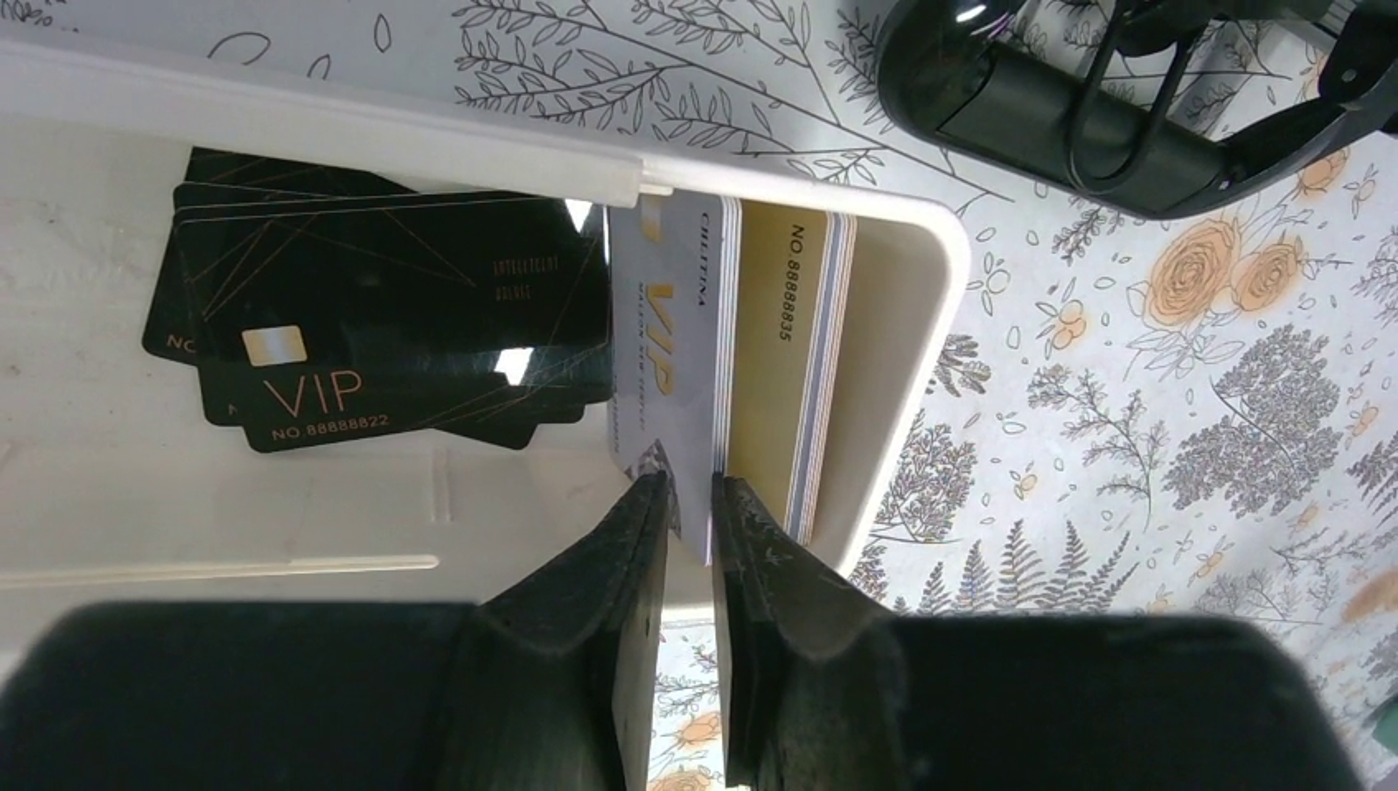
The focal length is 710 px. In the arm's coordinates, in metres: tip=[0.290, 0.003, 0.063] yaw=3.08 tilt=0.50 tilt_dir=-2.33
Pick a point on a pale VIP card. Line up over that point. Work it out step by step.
Pale VIP card: at (671, 234)
Spot straight below the gripper: (673, 459)
Offset right in the picture ~ 0.000 m
Offset up in the picture ~ 0.051 m
Picture right, in the arm's axes = (cos(yaw), sin(yaw)) = (cos(3.08), sin(3.08)) = (-0.998, 0.062)
Picture up, in the arm's axes = (-sin(yaw), cos(yaw)) = (-0.062, -0.998)
Move = offset right * picture right + offset up * picture up = 0.000 * (-0.998, 0.062) + 0.051 * (-0.062, -0.998) = (-0.003, -0.051) m
Goal = tip + move = (0.290, 0.003) + (-0.003, -0.051) = (0.287, -0.048) m
Distance to move = sqrt((-0.003)**2 + (-0.051)**2) = 0.051 m
Lined up to begin with (within 0.02 m)? 0.051 >= 0.02, so no
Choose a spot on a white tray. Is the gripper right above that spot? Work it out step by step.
White tray: at (152, 511)
Spot straight below the gripper: (673, 459)
Offset right in the picture ~ -0.105 m
Offset up in the picture ~ 0.002 m
Picture right, in the arm's axes = (cos(yaw), sin(yaw)) = (cos(3.08), sin(3.08)) = (-0.998, 0.062)
Picture up, in the arm's axes = (-sin(yaw), cos(yaw)) = (-0.062, -0.998)
Move = offset right * picture right + offset up * picture up = -0.105 * (-0.998, 0.062) + 0.002 * (-0.062, -0.998) = (0.105, -0.009) m
Goal = tip + move = (0.290, 0.003) + (0.105, -0.009) = (0.395, -0.006) m
Distance to move = sqrt(0.105**2 + (-0.009)**2) = 0.105 m
Lined up (within 0.02 m)? 0.105 >= 0.02, so no
